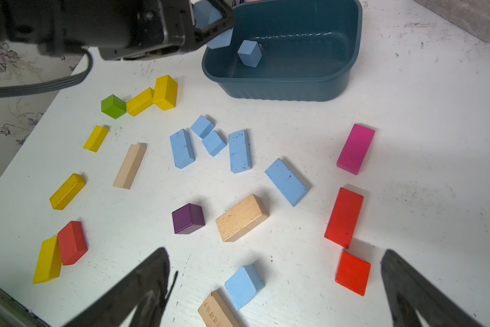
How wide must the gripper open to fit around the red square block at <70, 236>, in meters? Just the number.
0.040
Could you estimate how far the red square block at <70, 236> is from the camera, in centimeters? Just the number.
33.3
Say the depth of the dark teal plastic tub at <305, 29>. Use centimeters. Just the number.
37.3
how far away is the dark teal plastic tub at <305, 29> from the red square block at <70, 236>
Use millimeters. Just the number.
523
